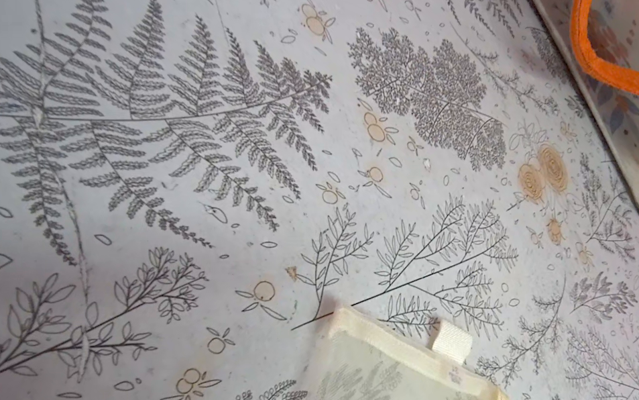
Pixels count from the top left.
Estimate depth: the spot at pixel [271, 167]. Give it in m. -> 0.211 m
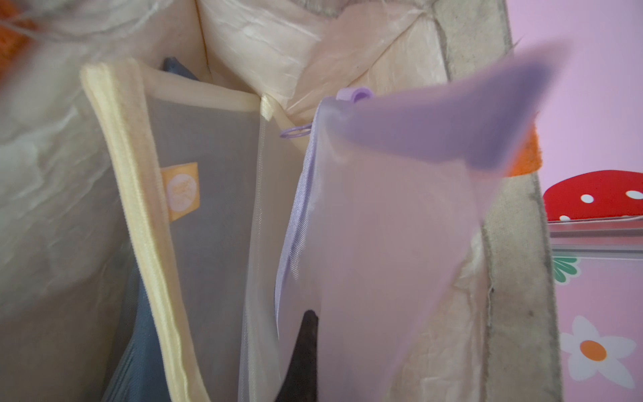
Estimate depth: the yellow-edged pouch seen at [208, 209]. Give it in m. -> 0.111 m
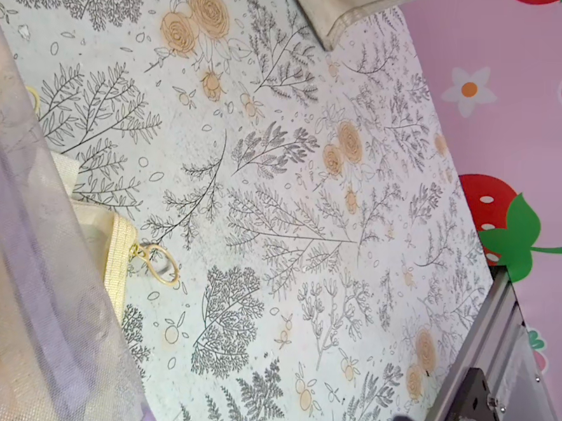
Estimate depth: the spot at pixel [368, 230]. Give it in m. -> 0.413 m
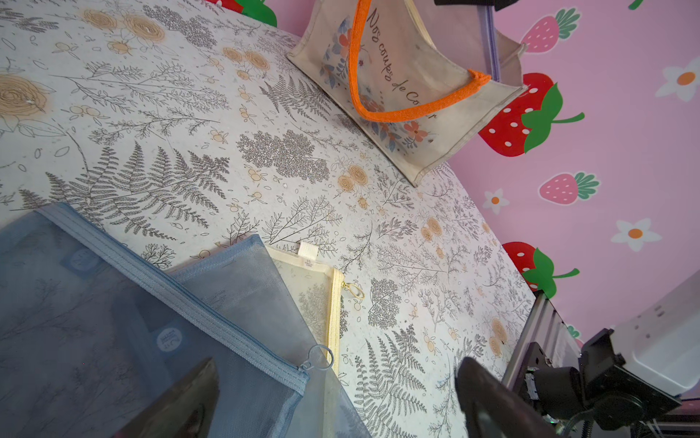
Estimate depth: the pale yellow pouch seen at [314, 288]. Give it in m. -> 0.260 m
